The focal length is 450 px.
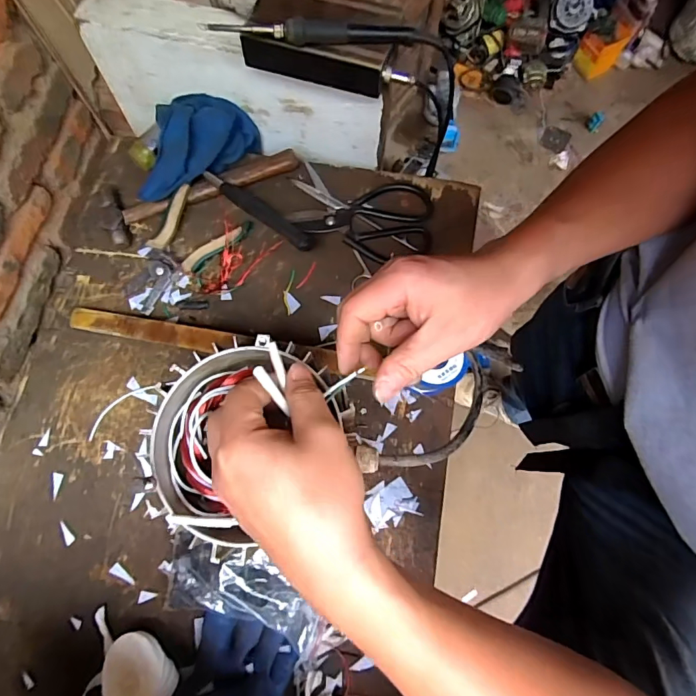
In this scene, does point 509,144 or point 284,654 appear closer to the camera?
point 284,654

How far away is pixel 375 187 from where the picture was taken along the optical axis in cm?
53.6

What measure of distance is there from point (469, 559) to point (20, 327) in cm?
110.4

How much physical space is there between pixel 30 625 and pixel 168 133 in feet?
1.687

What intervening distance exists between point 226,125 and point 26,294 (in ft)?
1.337

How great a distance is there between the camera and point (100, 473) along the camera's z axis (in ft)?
1.484

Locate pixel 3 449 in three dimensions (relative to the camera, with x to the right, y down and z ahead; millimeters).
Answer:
(-348, 102, 452)

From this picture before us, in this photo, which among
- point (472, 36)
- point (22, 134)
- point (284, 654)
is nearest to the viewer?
point (284, 654)

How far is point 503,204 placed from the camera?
129.5cm

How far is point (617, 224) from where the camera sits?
1.019 ft

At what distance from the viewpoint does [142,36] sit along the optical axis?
461 mm

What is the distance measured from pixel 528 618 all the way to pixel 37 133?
79.9cm

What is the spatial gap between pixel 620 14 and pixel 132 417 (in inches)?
57.44

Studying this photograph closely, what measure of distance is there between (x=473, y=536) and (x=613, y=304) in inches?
36.60

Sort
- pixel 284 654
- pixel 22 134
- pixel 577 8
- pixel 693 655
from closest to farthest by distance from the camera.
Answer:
pixel 693 655
pixel 284 654
pixel 22 134
pixel 577 8

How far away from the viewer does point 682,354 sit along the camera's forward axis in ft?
1.000

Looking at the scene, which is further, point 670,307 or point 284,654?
point 284,654

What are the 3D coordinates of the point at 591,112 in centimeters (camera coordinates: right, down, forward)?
(68.9, -67.2, 126.2)

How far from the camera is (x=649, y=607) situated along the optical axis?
33.5 centimetres

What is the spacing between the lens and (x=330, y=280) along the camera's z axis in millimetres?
517

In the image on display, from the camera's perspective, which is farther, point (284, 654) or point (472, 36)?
point (472, 36)

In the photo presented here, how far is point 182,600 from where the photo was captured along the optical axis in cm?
40.2

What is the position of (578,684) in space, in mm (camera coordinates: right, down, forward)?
(112, 162, 227)
